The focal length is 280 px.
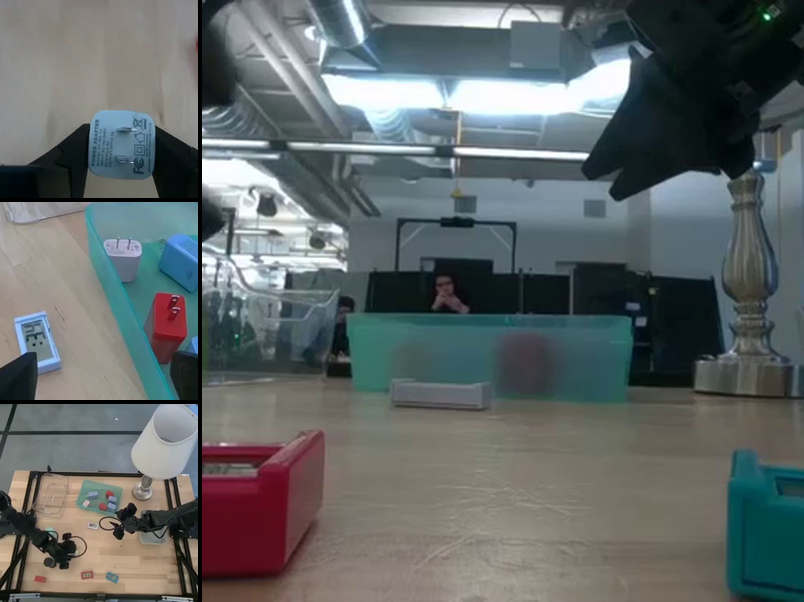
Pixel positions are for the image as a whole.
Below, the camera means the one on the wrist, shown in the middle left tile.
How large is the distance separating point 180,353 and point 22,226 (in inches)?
14.04

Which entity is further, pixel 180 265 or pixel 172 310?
pixel 180 265

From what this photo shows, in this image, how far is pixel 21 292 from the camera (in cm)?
32.8

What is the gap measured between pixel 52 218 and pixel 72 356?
231mm

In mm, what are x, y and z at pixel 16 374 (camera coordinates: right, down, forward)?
(-25, 22, 81)

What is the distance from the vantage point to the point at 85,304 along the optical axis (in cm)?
32.2

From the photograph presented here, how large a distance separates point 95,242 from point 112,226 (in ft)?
0.170

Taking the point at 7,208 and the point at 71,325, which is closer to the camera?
the point at 71,325

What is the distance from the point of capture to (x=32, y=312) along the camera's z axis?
1.018ft

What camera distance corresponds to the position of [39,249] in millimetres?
375

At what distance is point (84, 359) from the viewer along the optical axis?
0.278 m

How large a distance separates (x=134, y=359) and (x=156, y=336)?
0.141 ft

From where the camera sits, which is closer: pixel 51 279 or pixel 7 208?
pixel 51 279

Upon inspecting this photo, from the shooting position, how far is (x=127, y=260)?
0.314 m

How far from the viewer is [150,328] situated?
0.258m

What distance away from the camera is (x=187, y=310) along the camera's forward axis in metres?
0.325

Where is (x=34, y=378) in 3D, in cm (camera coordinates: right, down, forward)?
(-2.4, 2.9, 10.0)
